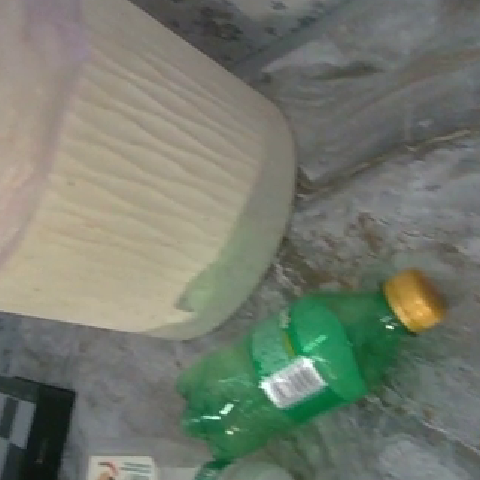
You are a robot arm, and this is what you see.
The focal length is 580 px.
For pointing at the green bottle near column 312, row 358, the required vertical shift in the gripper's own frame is down.
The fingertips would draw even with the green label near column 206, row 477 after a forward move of 17 cm.
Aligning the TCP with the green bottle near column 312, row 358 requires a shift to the right.
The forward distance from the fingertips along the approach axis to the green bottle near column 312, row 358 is 16 cm.
